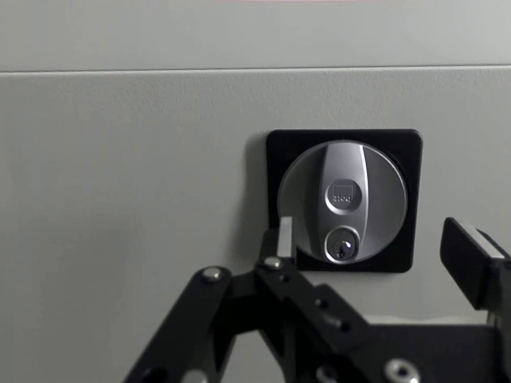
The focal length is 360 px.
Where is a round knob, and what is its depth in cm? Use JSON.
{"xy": [344, 199], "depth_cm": 21.6}
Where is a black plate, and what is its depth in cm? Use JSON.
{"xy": [400, 257], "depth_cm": 23.3}
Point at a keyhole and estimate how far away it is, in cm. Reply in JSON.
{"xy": [343, 251], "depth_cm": 22.0}
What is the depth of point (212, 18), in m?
0.24
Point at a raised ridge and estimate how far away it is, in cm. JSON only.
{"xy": [344, 160], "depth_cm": 21.5}
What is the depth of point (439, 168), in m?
0.23
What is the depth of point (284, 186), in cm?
22.6
